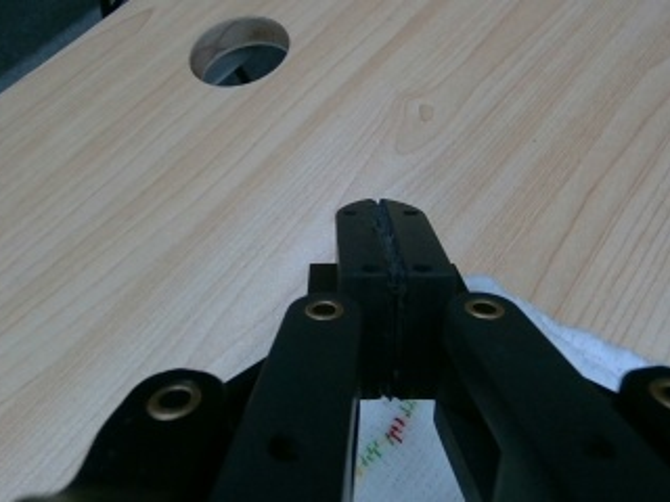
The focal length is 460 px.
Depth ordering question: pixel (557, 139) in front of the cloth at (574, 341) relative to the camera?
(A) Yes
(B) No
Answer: (B) No
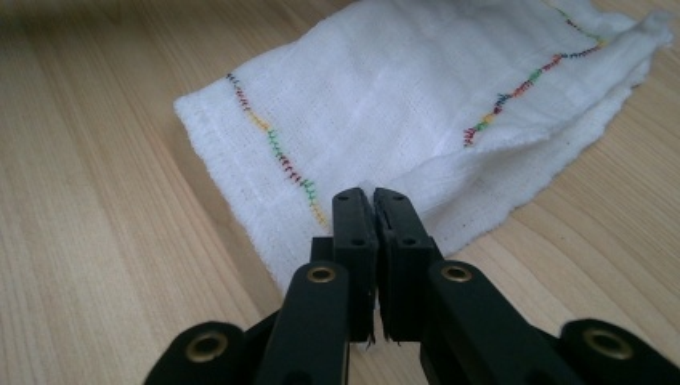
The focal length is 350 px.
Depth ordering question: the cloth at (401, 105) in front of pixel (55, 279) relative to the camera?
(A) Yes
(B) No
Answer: (B) No
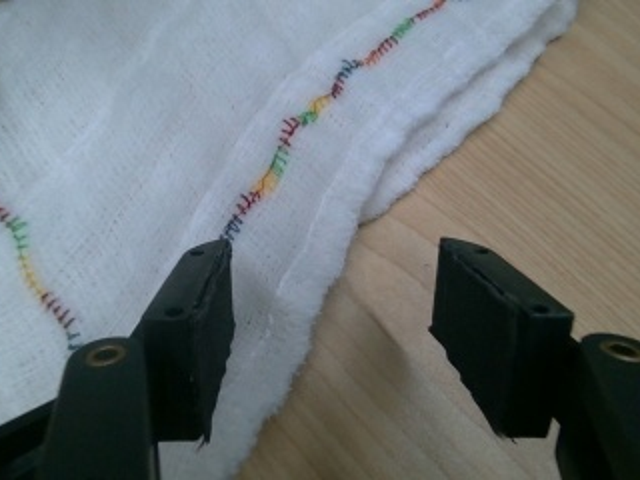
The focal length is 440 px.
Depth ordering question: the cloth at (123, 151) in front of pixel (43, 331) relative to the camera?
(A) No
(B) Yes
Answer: (A) No
